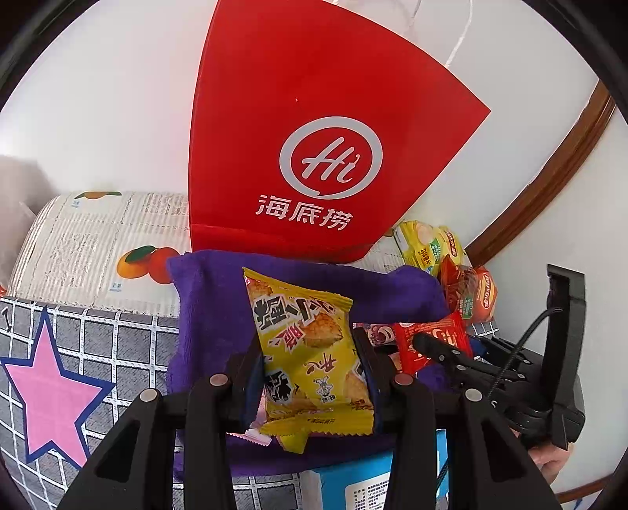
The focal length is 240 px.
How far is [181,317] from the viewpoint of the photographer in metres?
0.193

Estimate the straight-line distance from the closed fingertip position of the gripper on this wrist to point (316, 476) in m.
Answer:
0.127

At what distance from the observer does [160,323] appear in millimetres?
204

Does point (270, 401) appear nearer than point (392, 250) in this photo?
Yes

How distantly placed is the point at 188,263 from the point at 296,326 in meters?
0.164

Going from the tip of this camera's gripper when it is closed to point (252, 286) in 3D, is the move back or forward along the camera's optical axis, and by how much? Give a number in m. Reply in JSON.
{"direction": "back", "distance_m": 0.021}

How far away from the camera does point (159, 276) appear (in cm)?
23.0

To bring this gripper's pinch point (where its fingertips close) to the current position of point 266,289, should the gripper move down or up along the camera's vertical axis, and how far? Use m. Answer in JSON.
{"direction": "up", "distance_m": 0.027}

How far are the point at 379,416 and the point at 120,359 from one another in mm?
230

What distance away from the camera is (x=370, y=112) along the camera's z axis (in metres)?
0.141

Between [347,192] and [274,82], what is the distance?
0.120 meters

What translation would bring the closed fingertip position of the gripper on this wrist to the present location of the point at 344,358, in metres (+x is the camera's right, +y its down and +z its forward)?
(0.014, 0.000, -0.037)

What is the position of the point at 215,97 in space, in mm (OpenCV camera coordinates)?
(-61, -114, 117)

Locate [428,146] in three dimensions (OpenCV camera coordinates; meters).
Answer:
(0.102, -0.109, 0.170)

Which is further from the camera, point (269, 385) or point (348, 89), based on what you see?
point (348, 89)

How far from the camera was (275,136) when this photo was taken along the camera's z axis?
0.154m

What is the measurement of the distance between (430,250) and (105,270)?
1.514 feet

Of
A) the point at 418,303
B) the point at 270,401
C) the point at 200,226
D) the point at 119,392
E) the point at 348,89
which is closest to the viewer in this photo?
the point at 270,401

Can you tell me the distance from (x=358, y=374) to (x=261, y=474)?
0.474 feet

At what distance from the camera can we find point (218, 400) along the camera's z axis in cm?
6.6

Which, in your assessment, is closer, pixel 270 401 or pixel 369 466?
pixel 270 401

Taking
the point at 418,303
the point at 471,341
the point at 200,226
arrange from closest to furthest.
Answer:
1. the point at 471,341
2. the point at 200,226
3. the point at 418,303

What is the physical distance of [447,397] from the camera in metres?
0.067

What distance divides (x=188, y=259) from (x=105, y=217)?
6.57 inches

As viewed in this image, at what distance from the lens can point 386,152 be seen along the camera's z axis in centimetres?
17.4

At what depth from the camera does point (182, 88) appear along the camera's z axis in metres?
0.178

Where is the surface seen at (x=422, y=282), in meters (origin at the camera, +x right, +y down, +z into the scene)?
(0.168, 0.014, 0.332)
